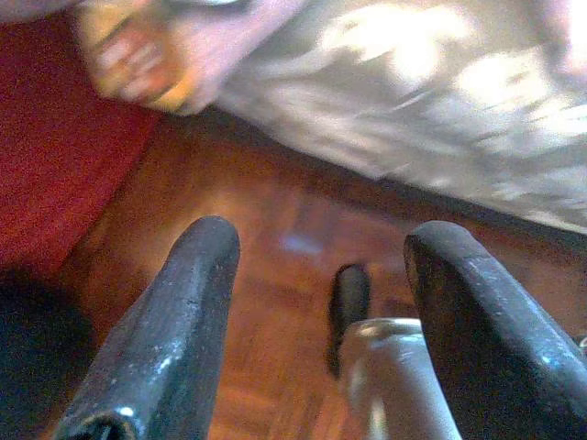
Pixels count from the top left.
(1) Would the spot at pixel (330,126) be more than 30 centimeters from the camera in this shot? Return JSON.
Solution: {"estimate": true}
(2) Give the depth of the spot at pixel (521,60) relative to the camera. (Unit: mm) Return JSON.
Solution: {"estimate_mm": 260}
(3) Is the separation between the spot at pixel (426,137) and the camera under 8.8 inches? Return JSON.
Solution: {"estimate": false}
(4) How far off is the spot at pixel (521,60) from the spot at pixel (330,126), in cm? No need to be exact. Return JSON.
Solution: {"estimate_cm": 20}
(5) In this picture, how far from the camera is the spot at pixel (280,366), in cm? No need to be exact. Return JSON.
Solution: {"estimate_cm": 64}
